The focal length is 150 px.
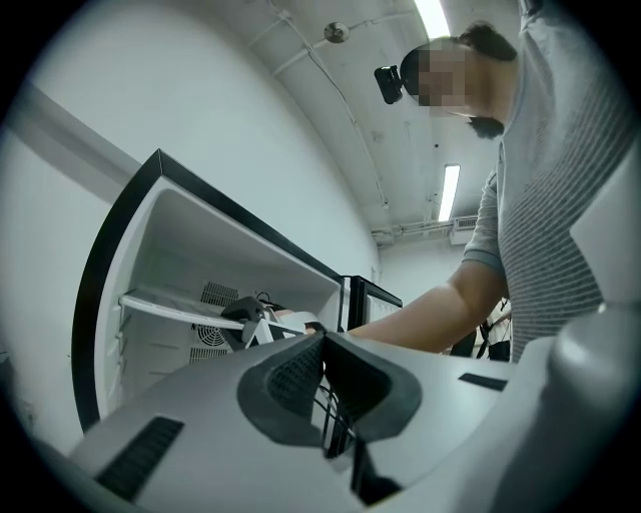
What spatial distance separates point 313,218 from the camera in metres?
1.318

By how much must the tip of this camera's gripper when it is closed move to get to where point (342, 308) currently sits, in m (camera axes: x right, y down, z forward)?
(0.044, 0.066, 0.247)

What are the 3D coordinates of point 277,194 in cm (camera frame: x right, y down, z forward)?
(-28.9, -43.6, 96.2)

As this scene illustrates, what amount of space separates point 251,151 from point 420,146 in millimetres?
2164

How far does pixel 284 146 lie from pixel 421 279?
133.84 inches

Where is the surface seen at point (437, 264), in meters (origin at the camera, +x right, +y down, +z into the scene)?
(2.567, 0.105, 2.873)

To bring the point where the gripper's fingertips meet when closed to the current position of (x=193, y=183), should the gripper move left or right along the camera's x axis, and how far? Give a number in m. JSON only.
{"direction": "left", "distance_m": 0.137}

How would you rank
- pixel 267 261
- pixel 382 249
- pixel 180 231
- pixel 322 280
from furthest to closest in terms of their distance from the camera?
pixel 382 249 → pixel 322 280 → pixel 267 261 → pixel 180 231

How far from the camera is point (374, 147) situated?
1.763 m

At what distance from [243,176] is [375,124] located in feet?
5.934

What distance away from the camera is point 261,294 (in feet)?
1.350

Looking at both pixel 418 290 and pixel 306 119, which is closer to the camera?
pixel 306 119

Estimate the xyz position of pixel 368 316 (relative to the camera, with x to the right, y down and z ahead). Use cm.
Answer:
(11.4, 13.8, 34.6)

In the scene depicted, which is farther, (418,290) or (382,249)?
(382,249)

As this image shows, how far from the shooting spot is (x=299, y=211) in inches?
45.34

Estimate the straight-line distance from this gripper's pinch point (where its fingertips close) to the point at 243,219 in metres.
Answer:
0.155

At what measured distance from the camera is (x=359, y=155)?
1.781 metres

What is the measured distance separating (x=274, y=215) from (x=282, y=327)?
875 mm

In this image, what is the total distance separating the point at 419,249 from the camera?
10.476 ft

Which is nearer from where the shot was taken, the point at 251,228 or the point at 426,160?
the point at 251,228

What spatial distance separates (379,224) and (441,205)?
1285 millimetres

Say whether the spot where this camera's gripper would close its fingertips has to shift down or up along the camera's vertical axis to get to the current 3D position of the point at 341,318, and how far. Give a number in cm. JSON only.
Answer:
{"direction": "down", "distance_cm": 8.7}

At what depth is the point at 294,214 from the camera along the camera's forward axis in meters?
1.098

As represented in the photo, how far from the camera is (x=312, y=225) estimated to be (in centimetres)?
129.2

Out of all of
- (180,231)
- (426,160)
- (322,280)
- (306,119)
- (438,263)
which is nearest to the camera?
(180,231)

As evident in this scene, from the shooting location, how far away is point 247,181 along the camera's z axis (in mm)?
761

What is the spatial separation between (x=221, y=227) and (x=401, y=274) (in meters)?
3.654
